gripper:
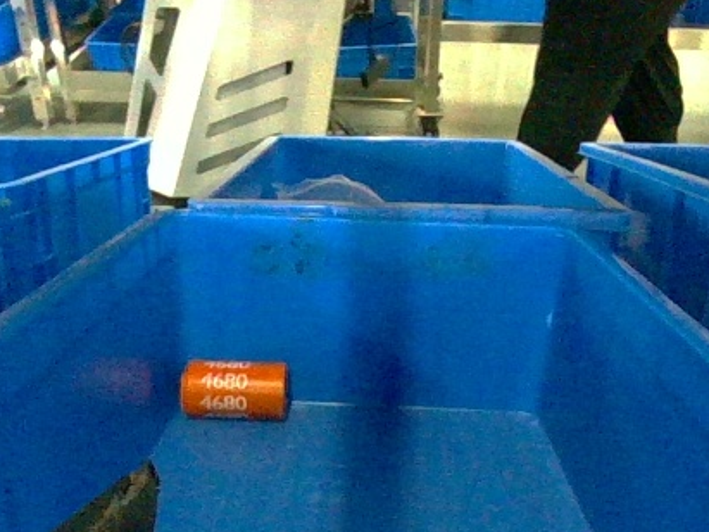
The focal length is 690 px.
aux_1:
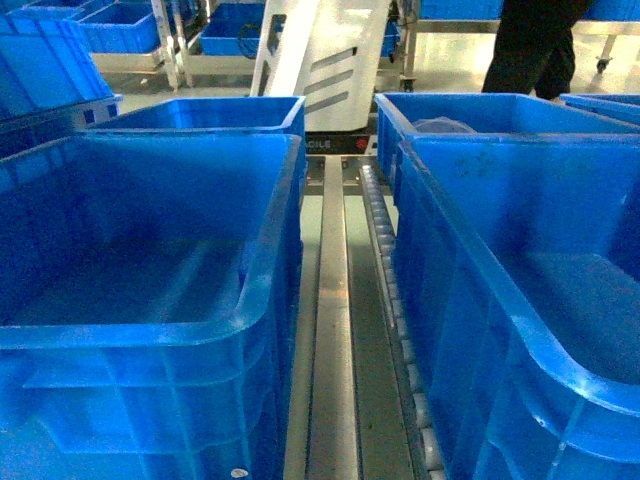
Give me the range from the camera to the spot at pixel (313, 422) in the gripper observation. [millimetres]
525 millimeters
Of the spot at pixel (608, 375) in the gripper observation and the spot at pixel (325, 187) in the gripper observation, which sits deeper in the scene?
the spot at pixel (325, 187) in the gripper observation
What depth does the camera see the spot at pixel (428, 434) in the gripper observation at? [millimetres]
516 millimeters
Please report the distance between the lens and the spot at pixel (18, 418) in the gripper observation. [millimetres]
296 millimeters
